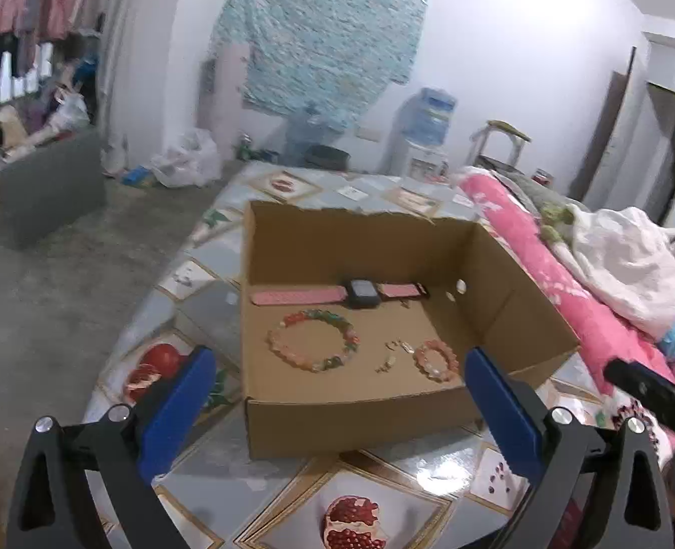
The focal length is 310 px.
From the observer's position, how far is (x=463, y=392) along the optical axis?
0.18m

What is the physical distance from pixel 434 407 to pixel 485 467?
0.422 ft

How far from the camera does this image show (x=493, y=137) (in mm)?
1849

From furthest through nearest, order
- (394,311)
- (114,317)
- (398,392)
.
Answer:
(114,317)
(394,311)
(398,392)

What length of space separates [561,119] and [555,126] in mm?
90

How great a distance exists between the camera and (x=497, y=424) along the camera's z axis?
7.9 centimetres

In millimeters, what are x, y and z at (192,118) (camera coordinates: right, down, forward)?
(-916, -979, 1613)

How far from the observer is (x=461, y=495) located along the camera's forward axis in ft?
0.67

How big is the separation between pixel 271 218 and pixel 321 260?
0.275 ft

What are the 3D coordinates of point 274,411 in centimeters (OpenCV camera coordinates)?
(-3.2, 7.0, 14.5)

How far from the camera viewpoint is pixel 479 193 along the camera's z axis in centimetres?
77.7

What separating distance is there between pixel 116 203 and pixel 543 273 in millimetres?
1651

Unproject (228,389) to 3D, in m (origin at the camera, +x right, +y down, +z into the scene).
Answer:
(-0.097, 0.102, 0.249)

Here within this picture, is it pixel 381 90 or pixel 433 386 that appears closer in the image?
pixel 433 386

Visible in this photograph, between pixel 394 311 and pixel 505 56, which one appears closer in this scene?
pixel 394 311

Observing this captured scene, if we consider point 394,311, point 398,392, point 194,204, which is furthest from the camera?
point 194,204

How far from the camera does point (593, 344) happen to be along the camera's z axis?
0.35 m

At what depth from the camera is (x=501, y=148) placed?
189.5cm

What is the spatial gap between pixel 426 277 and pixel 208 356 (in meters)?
0.36

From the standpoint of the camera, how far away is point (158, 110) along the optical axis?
4.125ft

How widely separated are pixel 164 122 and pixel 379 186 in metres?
1.32

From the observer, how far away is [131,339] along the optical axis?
0.855 feet
